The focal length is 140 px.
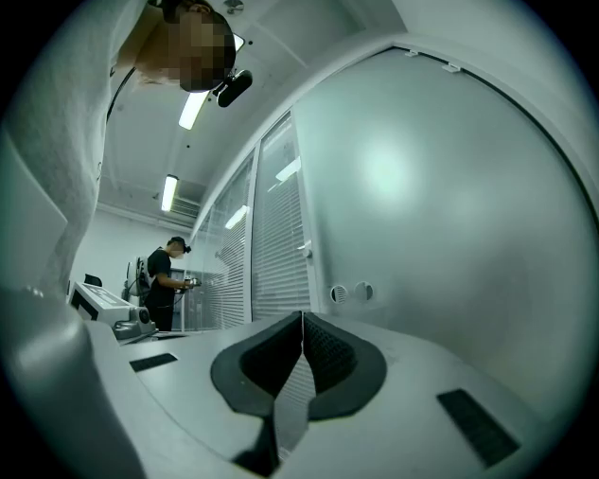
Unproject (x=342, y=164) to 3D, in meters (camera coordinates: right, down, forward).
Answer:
(0.148, -0.262, 0.452)

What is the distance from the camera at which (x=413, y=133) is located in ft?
0.959

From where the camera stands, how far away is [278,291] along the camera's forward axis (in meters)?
0.553

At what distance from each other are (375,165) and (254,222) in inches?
26.45

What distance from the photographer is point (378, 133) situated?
374mm

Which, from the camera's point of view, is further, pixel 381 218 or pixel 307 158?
pixel 307 158

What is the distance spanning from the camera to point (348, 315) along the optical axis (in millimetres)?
331

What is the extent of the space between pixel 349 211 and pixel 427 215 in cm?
20.3

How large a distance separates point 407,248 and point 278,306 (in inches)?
18.97

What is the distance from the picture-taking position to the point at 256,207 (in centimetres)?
83.1

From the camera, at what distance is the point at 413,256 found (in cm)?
26.4

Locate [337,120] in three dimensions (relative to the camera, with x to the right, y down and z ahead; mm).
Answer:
(166, -526, 514)

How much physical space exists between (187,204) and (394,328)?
4.003 metres

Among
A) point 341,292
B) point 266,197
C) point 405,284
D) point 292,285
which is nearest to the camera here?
point 405,284

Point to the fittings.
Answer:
[365,292]

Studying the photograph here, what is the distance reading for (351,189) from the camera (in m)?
0.409

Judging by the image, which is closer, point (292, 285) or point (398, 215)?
point (398, 215)

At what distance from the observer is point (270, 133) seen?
40.69 inches
